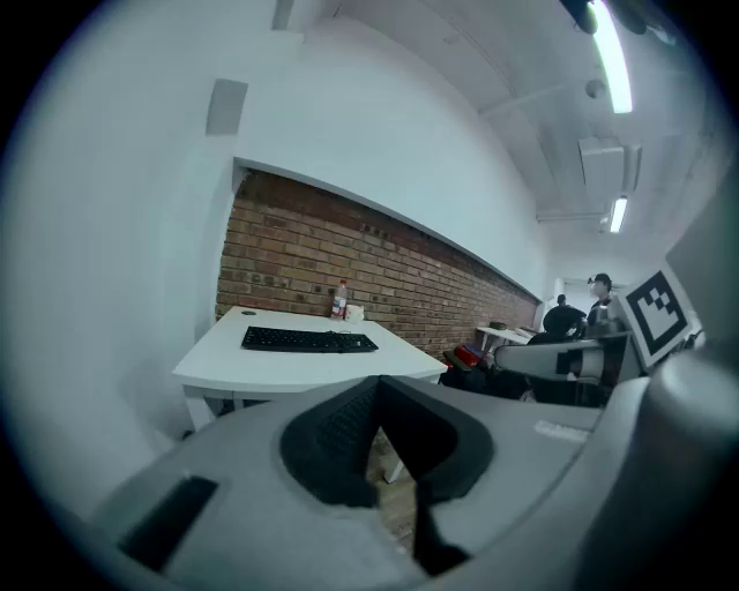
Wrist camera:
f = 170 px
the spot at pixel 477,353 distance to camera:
159.4 cm.
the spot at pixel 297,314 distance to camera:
86.7 cm.
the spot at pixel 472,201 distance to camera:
124.0 cm.
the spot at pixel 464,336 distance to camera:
172.3 cm.
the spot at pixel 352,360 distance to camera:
52.3 cm.
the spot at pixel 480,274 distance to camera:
169.7 cm.
